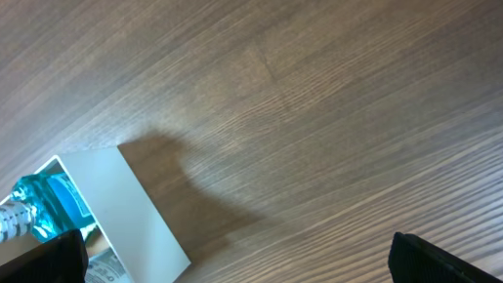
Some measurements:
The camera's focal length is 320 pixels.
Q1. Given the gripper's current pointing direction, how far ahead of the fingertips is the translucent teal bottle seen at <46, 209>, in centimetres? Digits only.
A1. 17.1

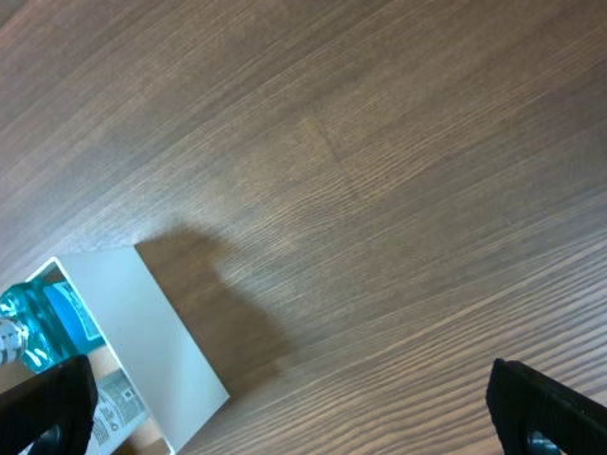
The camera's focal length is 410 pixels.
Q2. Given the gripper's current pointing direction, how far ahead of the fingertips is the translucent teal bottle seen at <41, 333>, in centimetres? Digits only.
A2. 16.8

